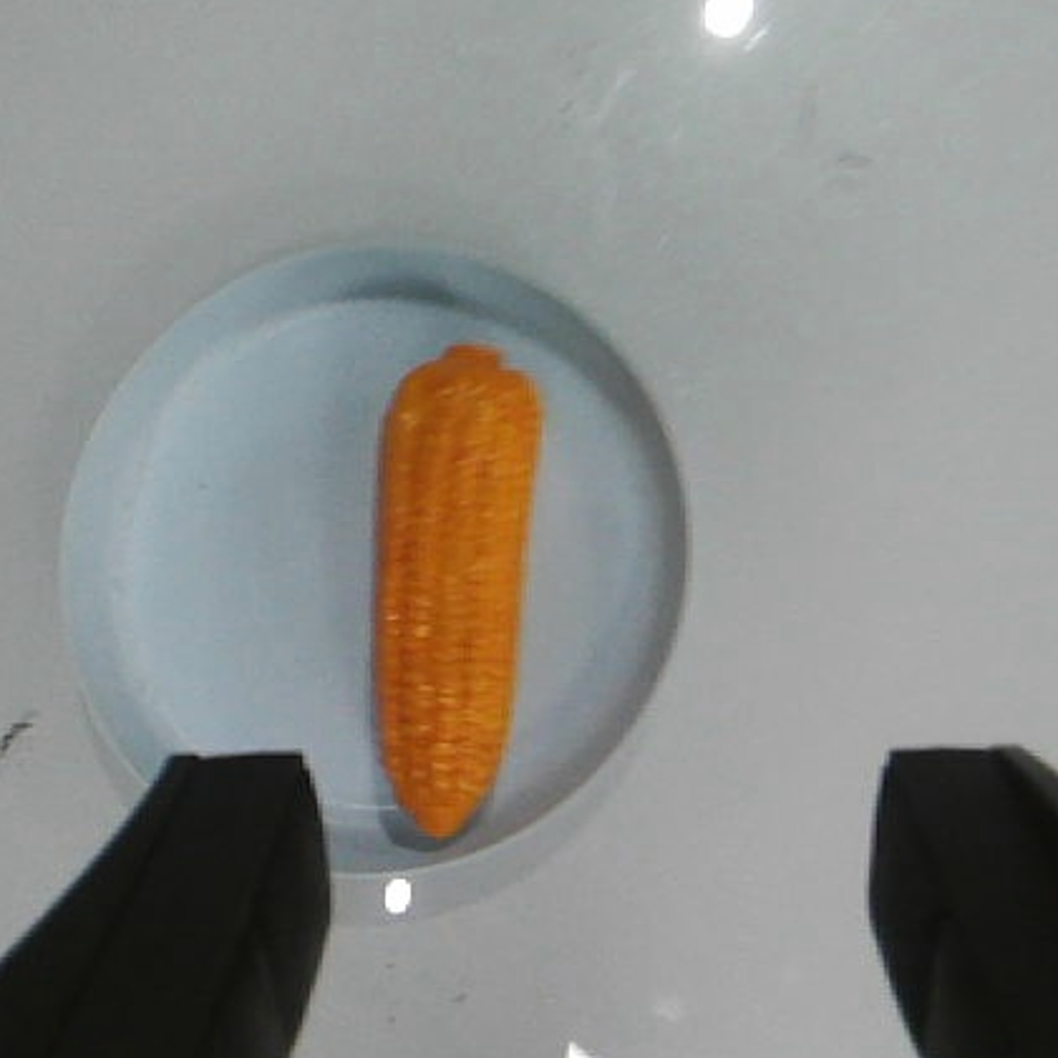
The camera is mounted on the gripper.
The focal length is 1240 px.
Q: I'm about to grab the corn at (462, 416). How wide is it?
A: ~3.9 centimeters
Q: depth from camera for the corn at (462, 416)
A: ~33.4 centimeters
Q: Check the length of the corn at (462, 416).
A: ~13.6 centimeters
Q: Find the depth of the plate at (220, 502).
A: ~38.5 centimeters
